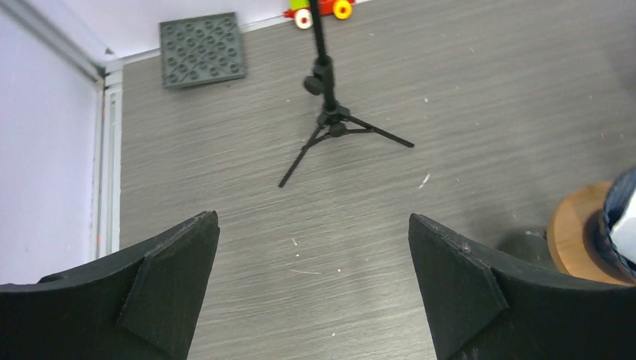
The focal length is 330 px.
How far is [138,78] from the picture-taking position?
1.799 feet

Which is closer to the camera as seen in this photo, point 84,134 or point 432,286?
point 432,286

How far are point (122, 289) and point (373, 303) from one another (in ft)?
1.14

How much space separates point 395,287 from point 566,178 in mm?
256

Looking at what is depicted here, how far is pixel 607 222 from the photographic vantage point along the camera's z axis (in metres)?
0.20

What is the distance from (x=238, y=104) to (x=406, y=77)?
25.8 cm

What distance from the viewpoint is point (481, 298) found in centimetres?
8.4

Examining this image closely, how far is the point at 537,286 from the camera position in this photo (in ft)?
0.21

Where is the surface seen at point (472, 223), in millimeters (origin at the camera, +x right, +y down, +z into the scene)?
(192, 51, 400)

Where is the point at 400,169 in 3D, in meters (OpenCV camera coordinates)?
(0.111, -0.016, 0.435)

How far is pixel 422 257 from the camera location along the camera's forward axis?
13.0 cm

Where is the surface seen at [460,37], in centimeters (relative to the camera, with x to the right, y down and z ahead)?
(21.9, -22.1, 49.4)

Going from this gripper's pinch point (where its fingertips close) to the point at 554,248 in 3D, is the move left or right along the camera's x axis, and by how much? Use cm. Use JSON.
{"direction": "right", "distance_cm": 19.1}

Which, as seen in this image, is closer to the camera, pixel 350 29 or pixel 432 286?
pixel 432 286

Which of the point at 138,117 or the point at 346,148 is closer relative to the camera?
the point at 346,148

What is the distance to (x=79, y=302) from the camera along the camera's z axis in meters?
0.06

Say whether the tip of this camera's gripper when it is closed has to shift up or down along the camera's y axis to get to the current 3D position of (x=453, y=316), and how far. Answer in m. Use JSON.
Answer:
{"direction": "down", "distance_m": 0.025}

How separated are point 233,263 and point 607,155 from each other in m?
0.50

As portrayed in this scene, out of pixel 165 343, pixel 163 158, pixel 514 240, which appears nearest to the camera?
pixel 165 343

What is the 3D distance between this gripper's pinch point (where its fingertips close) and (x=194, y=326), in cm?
6.4

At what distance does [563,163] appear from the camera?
0.41m

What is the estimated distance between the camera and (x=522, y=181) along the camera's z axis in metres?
0.41

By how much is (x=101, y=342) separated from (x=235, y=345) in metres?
0.36

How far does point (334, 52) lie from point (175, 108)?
269 mm

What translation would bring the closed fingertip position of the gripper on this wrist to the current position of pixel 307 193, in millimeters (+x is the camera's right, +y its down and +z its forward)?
(-12, -3, 291)

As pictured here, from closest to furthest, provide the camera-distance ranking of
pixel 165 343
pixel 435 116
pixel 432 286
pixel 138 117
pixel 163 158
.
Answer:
pixel 165 343, pixel 432 286, pixel 435 116, pixel 163 158, pixel 138 117

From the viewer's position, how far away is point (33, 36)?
18.27 inches
